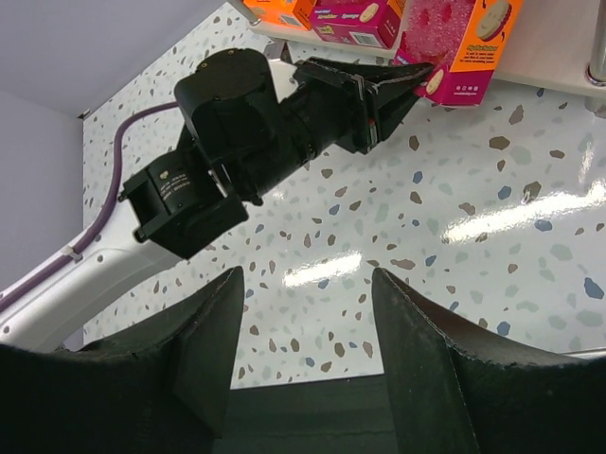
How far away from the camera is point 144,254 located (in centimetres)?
30.3

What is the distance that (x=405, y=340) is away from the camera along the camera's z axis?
9.6 cm

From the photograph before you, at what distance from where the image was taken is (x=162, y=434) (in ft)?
0.231

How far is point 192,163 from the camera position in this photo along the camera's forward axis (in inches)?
12.01

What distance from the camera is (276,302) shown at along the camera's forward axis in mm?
552

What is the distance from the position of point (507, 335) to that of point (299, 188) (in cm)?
32.9

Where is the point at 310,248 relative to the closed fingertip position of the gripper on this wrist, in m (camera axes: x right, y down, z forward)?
(0.001, 0.004, 0.383)

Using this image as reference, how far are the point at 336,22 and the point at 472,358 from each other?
0.451 meters

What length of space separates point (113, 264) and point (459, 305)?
1.147 ft

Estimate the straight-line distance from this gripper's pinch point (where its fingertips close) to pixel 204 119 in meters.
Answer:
0.156

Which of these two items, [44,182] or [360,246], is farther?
[44,182]

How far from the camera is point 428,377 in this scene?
0.260ft

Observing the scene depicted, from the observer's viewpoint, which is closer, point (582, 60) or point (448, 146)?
point (582, 60)

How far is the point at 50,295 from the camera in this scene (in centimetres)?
29.7

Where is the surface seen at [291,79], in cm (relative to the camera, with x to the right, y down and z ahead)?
(-2.0, -15.8, 38.2)

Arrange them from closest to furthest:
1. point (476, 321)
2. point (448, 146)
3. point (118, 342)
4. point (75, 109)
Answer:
point (118, 342) → point (476, 321) → point (448, 146) → point (75, 109)

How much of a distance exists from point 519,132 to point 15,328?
51.3 centimetres

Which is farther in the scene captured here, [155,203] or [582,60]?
[582,60]

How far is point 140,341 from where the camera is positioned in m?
0.075

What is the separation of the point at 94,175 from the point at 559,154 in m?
0.953

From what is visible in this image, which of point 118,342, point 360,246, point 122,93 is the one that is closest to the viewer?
point 118,342

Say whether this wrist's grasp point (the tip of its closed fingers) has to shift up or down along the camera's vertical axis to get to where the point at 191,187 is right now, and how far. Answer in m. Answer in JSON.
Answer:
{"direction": "up", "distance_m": 0.053}

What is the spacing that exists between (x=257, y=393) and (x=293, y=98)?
42.1cm

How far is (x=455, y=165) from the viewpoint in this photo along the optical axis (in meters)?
0.436

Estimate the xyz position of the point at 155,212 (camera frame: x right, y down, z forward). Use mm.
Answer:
(-124, -16, 297)

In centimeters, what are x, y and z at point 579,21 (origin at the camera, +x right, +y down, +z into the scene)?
(24.1, -18.9, 32.9)

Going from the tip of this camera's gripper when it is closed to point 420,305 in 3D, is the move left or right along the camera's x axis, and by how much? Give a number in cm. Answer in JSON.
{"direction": "right", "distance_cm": 3.2}
